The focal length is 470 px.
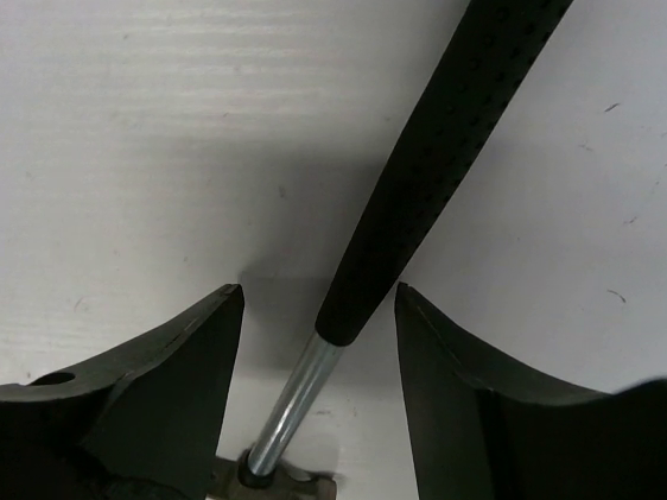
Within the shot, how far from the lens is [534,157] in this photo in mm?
123

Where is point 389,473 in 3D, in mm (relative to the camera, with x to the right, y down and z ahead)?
(27, 105, 218)

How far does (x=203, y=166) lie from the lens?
129 mm

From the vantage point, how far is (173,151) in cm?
12.6

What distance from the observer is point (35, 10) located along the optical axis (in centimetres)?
10.7

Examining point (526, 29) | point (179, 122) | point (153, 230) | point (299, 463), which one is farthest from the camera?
point (299, 463)

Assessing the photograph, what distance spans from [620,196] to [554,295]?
3.8 centimetres

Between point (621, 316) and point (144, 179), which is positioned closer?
point (144, 179)

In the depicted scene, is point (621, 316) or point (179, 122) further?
point (621, 316)

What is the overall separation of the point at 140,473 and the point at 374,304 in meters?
0.082

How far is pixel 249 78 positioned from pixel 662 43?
0.320ft

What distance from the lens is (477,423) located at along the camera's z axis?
0.211 feet

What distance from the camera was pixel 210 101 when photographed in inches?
4.64

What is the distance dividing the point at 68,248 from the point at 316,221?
0.080m

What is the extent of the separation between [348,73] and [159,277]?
89 mm

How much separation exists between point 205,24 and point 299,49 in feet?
0.073

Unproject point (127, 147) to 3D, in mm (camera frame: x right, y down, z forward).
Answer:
(-56, -28, 126)

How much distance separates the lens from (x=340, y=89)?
0.115 m

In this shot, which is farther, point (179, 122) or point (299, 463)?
point (299, 463)

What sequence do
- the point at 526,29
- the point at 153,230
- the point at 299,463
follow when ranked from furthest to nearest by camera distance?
the point at 299,463, the point at 153,230, the point at 526,29

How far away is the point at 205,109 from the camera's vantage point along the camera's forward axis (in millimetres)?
119

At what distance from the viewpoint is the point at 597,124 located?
0.117 m

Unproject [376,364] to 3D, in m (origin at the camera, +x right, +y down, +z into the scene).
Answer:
(0.016, 0.042, 0.173)
